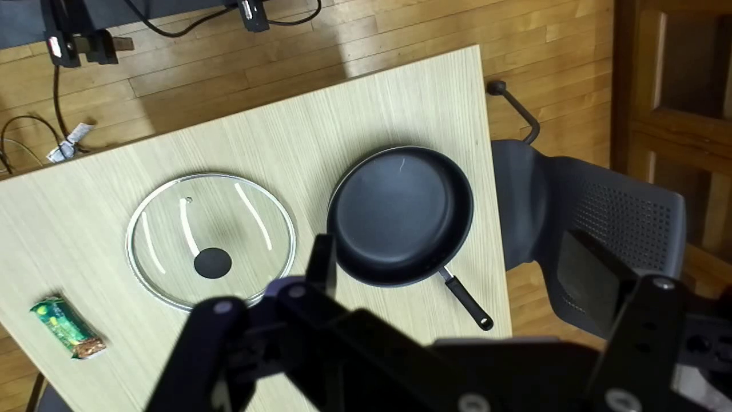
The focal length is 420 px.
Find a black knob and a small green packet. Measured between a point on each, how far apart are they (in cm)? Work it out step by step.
Black knob: pixel (213, 263), depth ≈ 67.5 cm
Small green packet: pixel (68, 327), depth ≈ 70.8 cm
Offset across the image ≈ 28.0 cm
Depth offset = 70.8 - 67.5 = 3.3 cm
Straight-line distance = √(offset across the image² + depth offset²) = √(28.0² + 3.3²) = 28.2 cm
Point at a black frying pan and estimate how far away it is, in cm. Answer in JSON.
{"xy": [394, 209], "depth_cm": 80.6}
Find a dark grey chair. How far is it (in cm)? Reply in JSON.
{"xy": [578, 194], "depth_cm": 103.6}
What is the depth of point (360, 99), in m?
0.710
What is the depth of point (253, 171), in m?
0.707
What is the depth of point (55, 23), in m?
0.429
